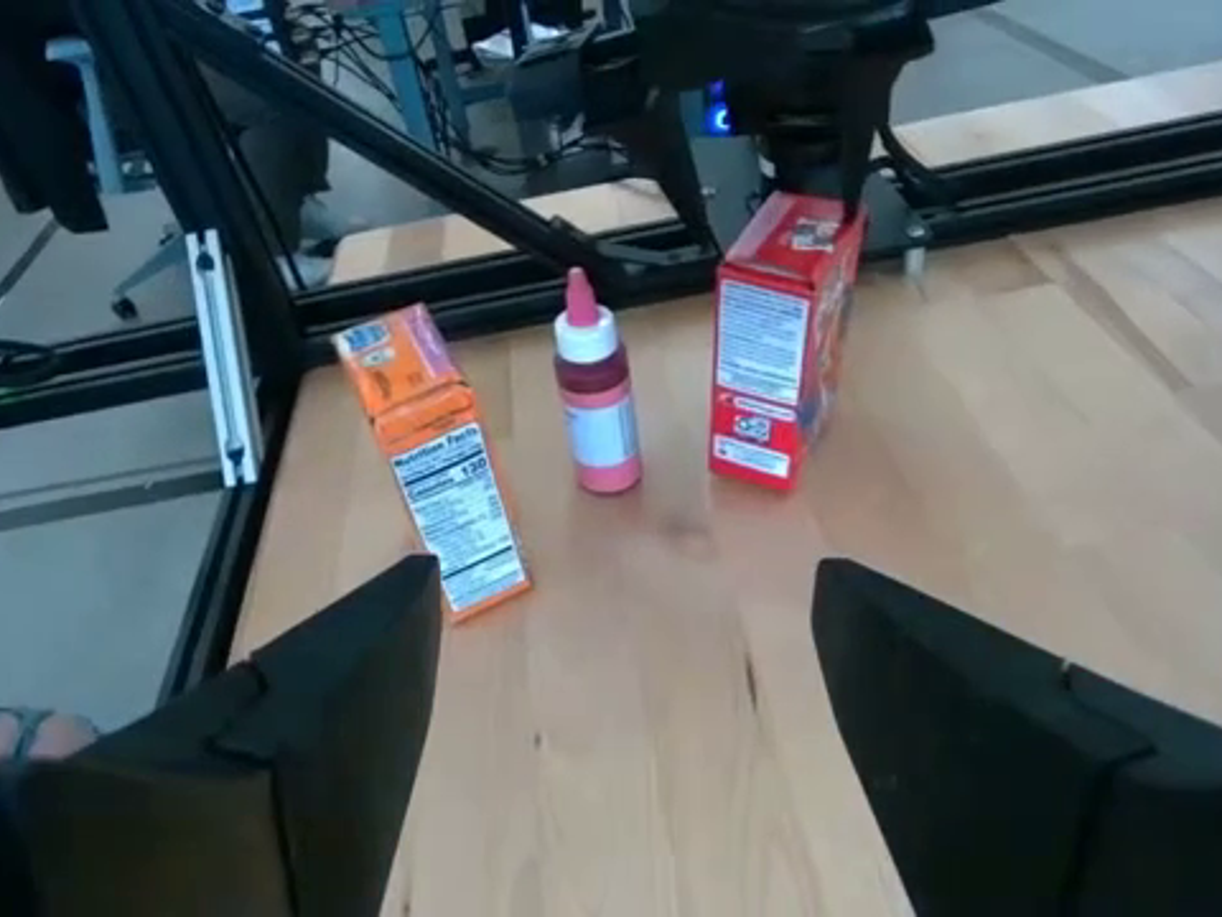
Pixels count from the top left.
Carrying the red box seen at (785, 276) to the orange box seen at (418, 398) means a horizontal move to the left in the frame.
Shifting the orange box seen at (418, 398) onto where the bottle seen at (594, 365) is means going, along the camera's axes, 0.067 metres to the right, 0.019 metres up and 0.067 metres forward.
